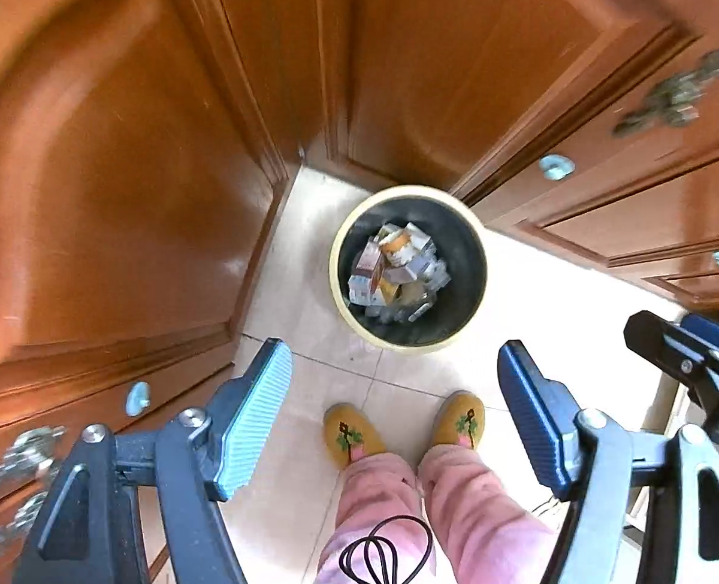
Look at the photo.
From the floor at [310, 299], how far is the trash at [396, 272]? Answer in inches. 8.1 inches
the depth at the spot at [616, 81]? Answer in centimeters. 22.5 centimeters
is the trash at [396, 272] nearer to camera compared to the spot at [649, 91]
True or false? false
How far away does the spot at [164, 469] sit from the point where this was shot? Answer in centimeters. 7.3 centimeters
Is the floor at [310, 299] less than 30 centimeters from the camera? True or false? false
